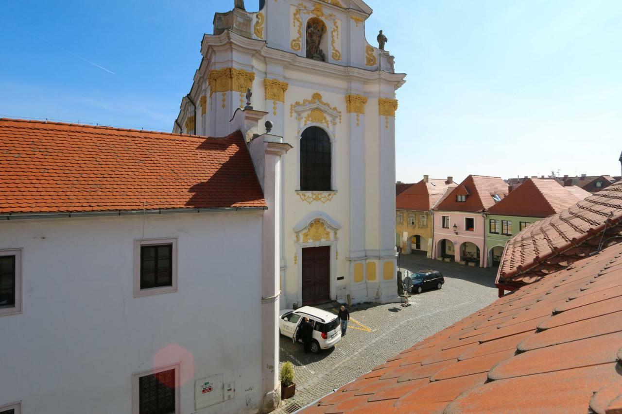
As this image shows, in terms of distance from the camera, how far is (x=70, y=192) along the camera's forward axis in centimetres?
642

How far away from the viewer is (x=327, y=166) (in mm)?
16172

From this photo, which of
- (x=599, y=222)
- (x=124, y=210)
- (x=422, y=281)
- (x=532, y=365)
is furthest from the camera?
(x=422, y=281)

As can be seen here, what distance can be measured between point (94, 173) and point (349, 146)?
38.6 feet

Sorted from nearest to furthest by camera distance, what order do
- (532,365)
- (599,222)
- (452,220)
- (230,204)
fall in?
(532,365), (599,222), (230,204), (452,220)

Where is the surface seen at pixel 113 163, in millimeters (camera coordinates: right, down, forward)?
(-4474, -993, 7453)

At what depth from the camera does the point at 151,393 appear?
7.14 m

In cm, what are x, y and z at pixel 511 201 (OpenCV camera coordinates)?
(1577, -42, 2577)

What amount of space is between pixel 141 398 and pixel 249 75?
11831mm

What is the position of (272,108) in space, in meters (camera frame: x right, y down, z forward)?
(-1.71, -4.42, 14.70)

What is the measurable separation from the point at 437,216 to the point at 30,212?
30.4 m

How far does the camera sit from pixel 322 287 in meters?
15.9

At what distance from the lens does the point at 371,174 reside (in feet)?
55.8

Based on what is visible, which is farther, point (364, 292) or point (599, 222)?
point (364, 292)

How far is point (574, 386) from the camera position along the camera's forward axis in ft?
3.58

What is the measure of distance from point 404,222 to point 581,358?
112 ft

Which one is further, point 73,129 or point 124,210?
point 73,129

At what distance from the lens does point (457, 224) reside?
2919cm

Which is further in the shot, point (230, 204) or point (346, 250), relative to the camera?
point (346, 250)

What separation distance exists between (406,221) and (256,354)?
2842cm

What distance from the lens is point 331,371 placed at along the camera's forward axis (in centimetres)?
1037

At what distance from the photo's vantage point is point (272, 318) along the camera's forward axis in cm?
834

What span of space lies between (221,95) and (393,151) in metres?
8.94
